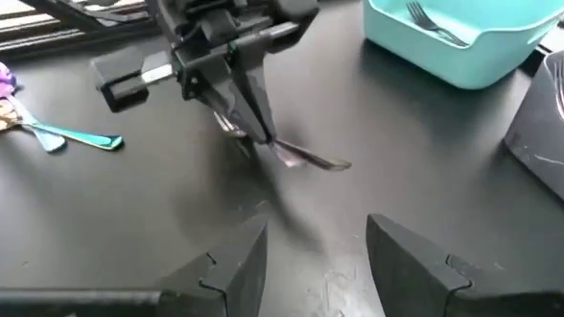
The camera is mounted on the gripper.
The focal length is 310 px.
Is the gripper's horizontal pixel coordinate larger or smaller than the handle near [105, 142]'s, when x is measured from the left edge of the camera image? larger
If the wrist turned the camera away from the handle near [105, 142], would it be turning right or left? right
